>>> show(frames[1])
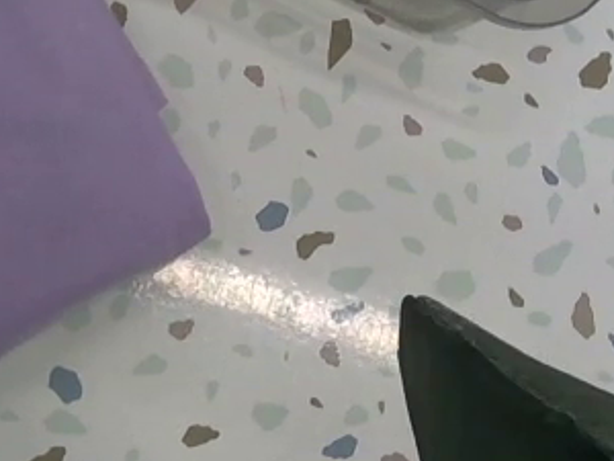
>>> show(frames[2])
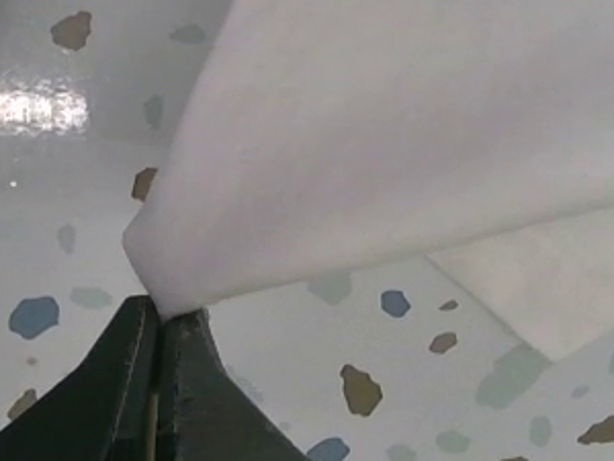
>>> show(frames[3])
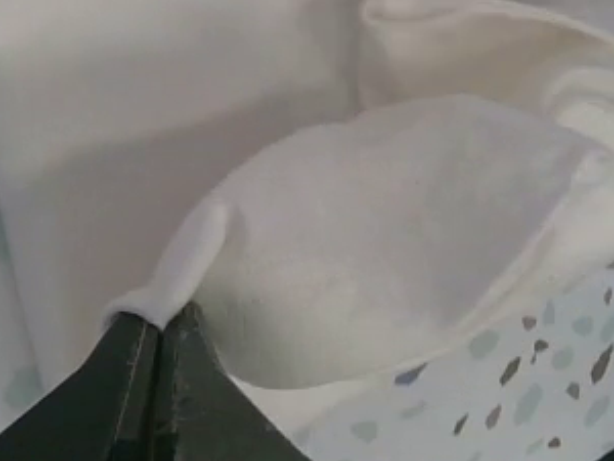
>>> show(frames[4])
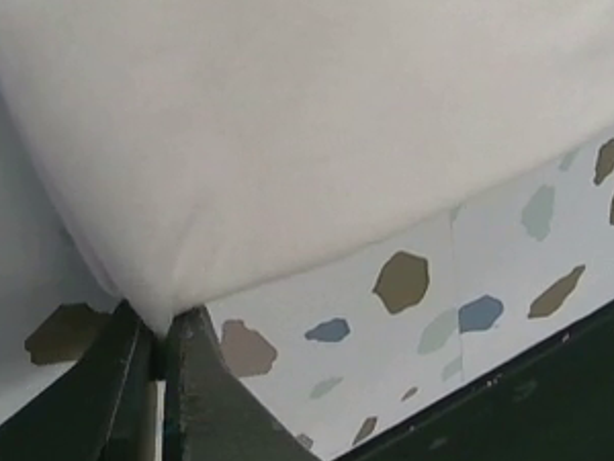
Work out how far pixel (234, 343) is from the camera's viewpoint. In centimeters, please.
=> Roughly 17 cm
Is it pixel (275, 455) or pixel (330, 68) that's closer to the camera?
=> Pixel (275, 455)
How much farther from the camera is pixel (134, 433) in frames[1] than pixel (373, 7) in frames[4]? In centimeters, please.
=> 19 cm
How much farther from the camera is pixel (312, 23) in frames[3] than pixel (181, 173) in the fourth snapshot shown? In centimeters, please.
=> 10 cm
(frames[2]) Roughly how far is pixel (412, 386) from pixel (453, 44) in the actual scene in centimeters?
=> Roughly 11 cm
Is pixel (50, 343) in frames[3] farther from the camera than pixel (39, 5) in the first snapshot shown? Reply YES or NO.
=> NO
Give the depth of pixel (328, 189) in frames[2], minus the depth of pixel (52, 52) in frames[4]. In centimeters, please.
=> 9 cm
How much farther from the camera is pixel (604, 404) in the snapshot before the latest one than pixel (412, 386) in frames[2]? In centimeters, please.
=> 17 cm
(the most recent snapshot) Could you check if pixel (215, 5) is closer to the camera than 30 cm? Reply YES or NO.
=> YES
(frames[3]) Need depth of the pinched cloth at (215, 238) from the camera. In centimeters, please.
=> Roughly 13 cm
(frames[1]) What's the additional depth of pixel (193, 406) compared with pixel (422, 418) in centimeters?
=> Roughly 20 cm
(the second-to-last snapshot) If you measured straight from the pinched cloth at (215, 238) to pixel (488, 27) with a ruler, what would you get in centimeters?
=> Roughly 11 cm
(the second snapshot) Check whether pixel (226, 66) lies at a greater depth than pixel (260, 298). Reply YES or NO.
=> NO
